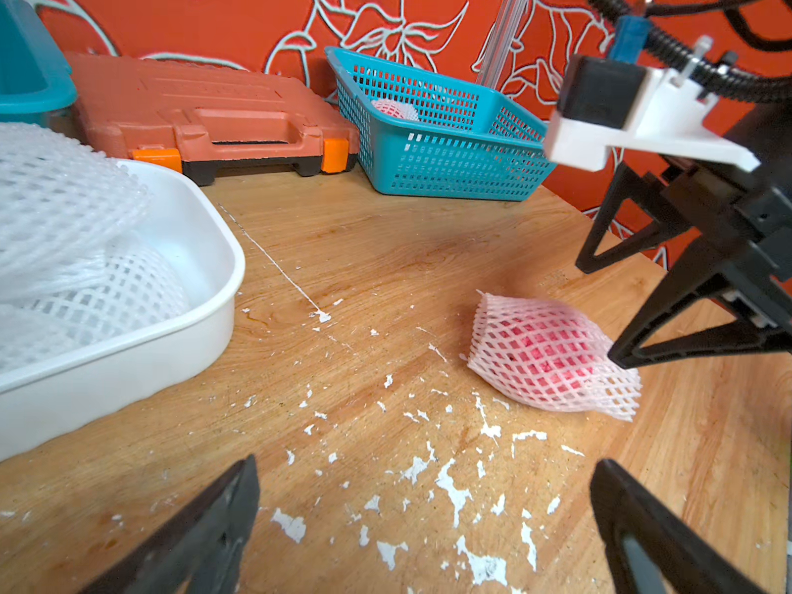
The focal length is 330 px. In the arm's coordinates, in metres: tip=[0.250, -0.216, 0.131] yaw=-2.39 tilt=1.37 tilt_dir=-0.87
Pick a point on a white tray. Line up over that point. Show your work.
White tray: pixel (80, 384)
Going straight down, the gripper lands at: (363, 583)
Gap right in the image ≈ -0.144 m
Gap up in the image ≈ 0.048 m
Image right, in the arm's axes = (cos(yaw), sin(yaw)) = (cos(-2.39), sin(-2.39)) = (-0.731, -0.683)
Image up, in the arm's axes = (-sin(yaw), cos(yaw)) = (0.683, -0.731)
Move = gap right × image right + gap up × image up = -0.144 × (-0.731, -0.683) + 0.048 × (0.683, -0.731) = (0.138, 0.063) m
Goal = tip + move = (0.250, -0.216) + (0.138, 0.063) = (0.388, -0.153) m
Distance to move = √(0.138² + 0.063²) = 0.152 m
Lined up to begin with (within 0.02 m)? 0.152 ≥ 0.02, so no
